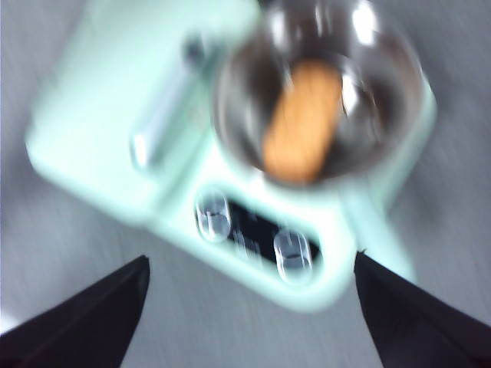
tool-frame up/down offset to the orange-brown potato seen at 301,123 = up: 2 centimetres
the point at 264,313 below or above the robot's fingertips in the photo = below
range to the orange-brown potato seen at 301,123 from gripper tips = 15 centimetres
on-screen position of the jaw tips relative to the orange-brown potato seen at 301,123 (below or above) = below
